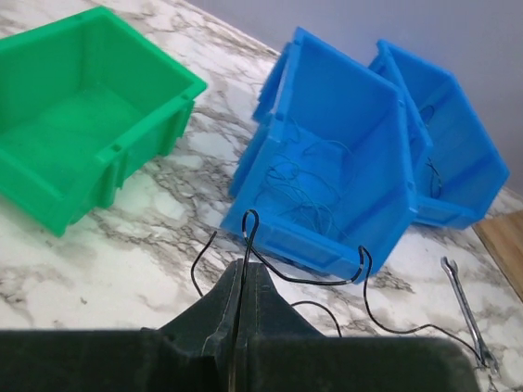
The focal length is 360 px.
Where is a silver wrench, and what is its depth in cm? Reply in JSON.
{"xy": [487, 360], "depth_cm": 42.7}
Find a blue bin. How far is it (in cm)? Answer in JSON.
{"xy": [460, 170], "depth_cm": 51.1}
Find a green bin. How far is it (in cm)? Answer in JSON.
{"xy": [77, 101], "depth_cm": 35.4}
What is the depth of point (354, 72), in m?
0.42
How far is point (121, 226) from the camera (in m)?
0.31
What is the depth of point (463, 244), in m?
0.53
